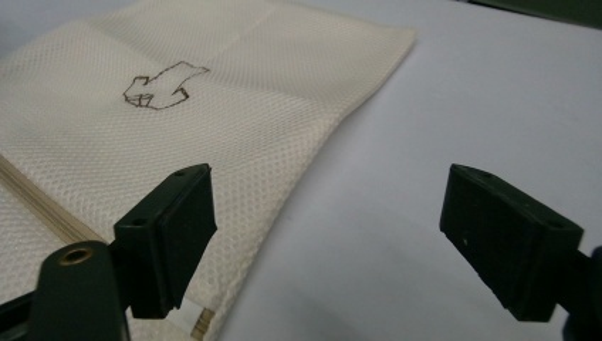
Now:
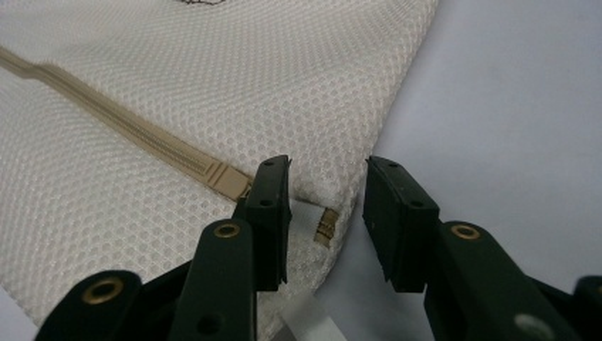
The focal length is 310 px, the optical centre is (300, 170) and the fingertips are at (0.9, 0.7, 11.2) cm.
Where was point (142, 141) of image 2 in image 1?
[207, 282]
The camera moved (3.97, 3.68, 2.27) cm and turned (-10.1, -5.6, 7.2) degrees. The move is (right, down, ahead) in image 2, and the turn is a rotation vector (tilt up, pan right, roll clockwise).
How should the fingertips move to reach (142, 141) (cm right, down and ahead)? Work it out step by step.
Match in image 1: (207, 282)
Lens distortion: small
Corrected for the turn = (207, 282) rotated by (10.1, 5.6, -7.2) degrees = (253, 230)
Disparity in x = 253 − 142 = 111 px
Pixels from centre = 253 − 300 = -47 px
Depth = (focal length × move right − pixels from centre × move ahead) / disparity = (310 × 3.97 − (-47) × 2.27) / 111 = (1230.7 − (-106.69)) / 111 = 1337.39 / 111 = 12.0 cm
Right of the camera = (x − centre x) × depth / focal length = (142 − 300) × 12.0 / 310 = -6.1 cm
Down from the camera = (y − centre y) × depth / focal length = (141 − 170) × 12.0 / 310 = -1.1 cm
From the fingertips = (right, down, depth) − fingertips = (-6.1, -1.1, 12.0) − (0.9, 0.7, 11.2) = (-7.0, -1.8, 0.8) cm
If I closed now, would that point be between the fingertips? no
